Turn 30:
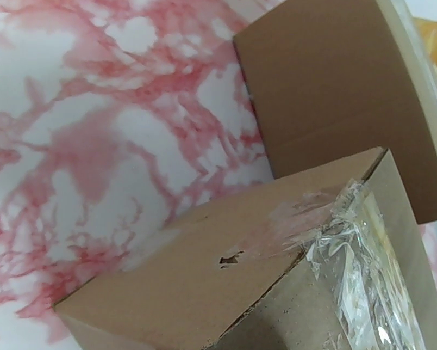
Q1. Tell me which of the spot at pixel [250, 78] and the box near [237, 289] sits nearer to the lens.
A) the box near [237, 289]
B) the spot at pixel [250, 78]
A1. A

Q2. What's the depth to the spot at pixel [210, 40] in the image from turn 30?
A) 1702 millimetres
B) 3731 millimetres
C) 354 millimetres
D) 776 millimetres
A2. C

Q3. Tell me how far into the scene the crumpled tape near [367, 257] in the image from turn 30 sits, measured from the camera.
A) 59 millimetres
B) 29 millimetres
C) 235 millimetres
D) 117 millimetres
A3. D

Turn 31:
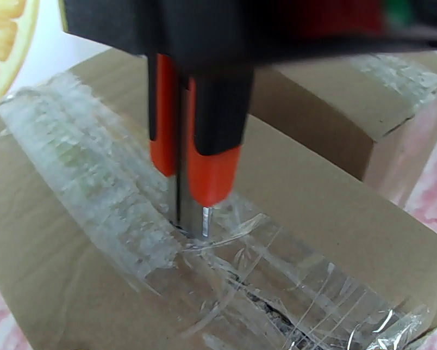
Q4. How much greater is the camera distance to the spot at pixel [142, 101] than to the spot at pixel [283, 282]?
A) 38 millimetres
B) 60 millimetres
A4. B

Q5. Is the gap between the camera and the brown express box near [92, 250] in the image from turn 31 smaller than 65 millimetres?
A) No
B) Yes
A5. A

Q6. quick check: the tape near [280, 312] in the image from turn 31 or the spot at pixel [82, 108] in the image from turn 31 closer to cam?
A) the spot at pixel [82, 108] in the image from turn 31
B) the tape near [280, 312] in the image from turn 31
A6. B

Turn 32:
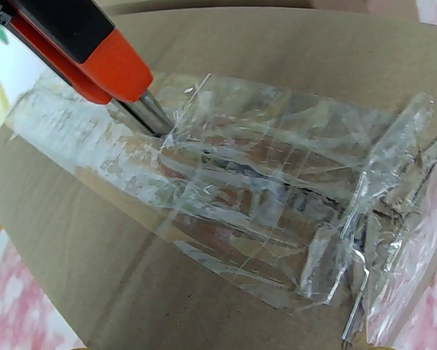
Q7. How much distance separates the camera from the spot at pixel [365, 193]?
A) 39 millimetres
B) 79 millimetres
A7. B

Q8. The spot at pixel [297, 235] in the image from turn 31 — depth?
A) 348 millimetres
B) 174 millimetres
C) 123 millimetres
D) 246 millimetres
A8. C

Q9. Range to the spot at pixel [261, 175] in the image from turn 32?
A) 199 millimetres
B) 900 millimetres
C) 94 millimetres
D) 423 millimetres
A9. C

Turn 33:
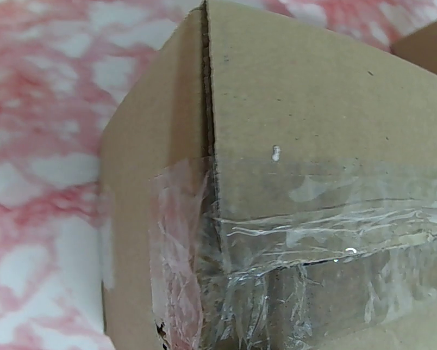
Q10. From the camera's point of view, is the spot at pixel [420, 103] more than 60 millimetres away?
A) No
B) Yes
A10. B

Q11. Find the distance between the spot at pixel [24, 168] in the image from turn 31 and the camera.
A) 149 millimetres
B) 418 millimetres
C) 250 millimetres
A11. A

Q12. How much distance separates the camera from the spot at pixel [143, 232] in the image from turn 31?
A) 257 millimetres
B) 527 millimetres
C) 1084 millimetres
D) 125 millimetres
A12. D

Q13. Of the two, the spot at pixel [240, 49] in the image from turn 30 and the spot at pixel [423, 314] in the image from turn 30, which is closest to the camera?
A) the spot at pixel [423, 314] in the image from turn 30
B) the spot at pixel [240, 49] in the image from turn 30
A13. A

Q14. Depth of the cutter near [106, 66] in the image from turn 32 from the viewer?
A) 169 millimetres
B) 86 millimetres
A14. B

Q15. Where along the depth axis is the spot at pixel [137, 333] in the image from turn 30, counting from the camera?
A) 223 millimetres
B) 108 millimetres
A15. B

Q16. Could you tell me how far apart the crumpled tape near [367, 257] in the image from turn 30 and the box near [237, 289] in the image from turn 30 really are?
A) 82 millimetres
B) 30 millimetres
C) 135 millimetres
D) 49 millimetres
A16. D

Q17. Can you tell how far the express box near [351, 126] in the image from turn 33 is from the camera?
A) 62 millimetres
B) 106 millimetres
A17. B

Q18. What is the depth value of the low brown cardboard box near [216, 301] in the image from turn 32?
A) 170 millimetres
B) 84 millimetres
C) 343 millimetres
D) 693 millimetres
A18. B

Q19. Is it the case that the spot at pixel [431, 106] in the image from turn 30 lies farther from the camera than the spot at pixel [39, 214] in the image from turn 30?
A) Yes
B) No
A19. A

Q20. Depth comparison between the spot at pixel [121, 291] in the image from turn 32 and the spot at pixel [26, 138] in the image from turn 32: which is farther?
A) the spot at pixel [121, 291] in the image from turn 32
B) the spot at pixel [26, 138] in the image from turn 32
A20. B

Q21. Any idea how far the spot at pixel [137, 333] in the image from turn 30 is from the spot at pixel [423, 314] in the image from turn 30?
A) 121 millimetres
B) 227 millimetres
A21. A

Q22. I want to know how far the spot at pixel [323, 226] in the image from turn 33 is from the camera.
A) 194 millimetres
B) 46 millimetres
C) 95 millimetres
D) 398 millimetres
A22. C

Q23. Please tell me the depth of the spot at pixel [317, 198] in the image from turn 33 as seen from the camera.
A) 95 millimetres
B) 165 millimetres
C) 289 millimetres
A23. A

